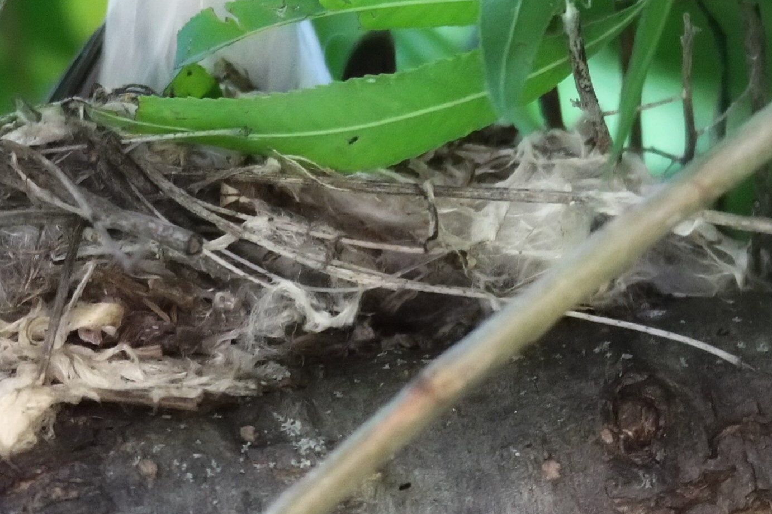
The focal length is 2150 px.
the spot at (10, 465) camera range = 11.9 inches
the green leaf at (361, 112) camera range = 12.5 inches
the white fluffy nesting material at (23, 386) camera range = 12.0 inches
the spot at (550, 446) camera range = 12.1 inches
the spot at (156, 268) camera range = 12.7 inches
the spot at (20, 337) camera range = 12.6 inches
